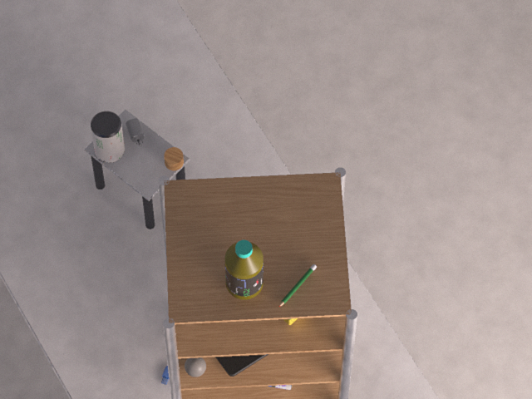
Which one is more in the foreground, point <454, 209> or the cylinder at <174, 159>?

cylinder at <174, 159>

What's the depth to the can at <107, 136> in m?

4.21

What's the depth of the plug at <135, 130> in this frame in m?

4.33

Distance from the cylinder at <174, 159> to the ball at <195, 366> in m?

0.59

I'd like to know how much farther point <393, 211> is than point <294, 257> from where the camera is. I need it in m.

1.78

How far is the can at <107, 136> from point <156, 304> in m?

0.40

